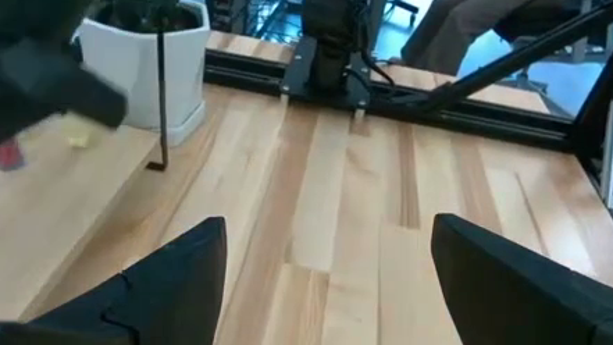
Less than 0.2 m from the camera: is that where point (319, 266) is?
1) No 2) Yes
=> 1) No
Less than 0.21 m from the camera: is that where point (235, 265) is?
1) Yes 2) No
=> 2) No
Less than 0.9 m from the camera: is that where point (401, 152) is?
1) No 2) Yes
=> 2) Yes
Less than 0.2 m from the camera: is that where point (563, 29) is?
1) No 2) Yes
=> 1) No
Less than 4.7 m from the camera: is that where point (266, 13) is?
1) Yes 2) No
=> 1) Yes
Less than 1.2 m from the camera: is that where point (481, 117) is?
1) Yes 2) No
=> 1) Yes
